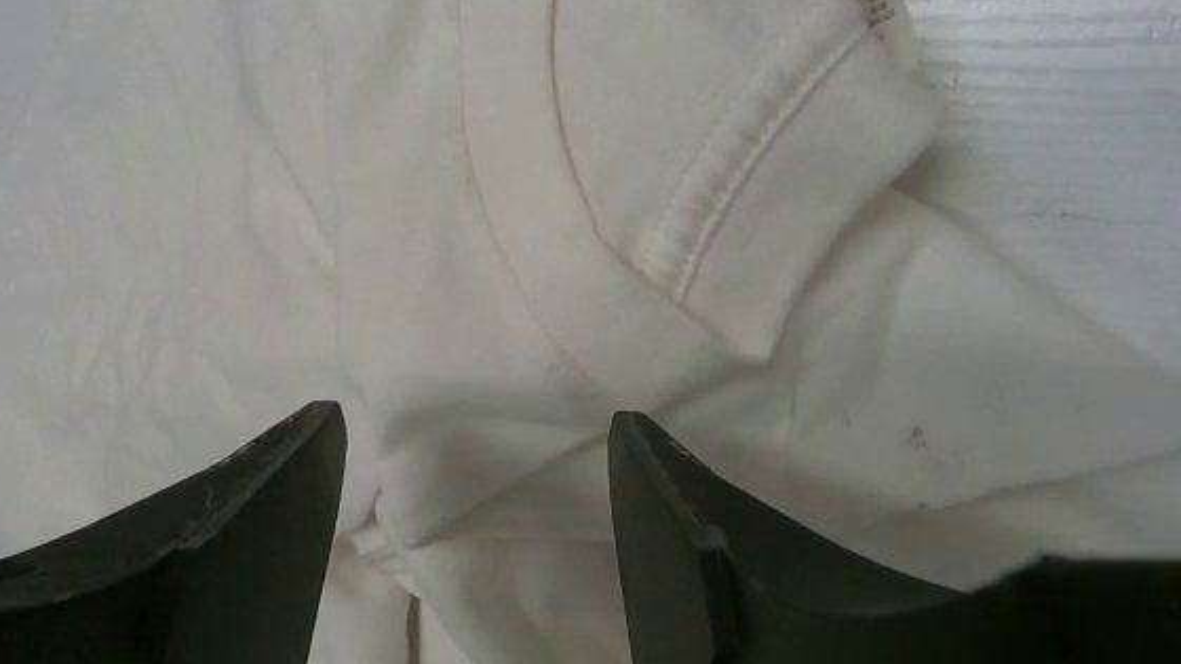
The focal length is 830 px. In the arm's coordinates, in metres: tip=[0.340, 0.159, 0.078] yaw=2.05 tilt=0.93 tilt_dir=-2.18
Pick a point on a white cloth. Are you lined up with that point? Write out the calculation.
White cloth: pixel (475, 133)
Spot straight below the gripper: (554, 407)
Offset right in the image ≈ -0.017 m
Offset up in the image ≈ 0.057 m
Image right, in the arm's axes = (cos(yaw), sin(yaw)) = (cos(2.05), sin(2.05)) = (-0.461, 0.887)
Image up, in the arm's axes = (-sin(yaw), cos(yaw)) = (-0.887, -0.461)
Move = offset right × image right + offset up × image up = -0.017 × (-0.461, 0.887) + 0.057 × (-0.887, -0.461) = (-0.043, -0.041) m
Goal = tip + move = (0.340, 0.159) + (-0.043, -0.041) = (0.297, 0.118) m
Length of the move = √((-0.043)² + (-0.041)²) = 0.059 m
Lined up (within 0.02 m)? 0.059 ≥ 0.02, so no
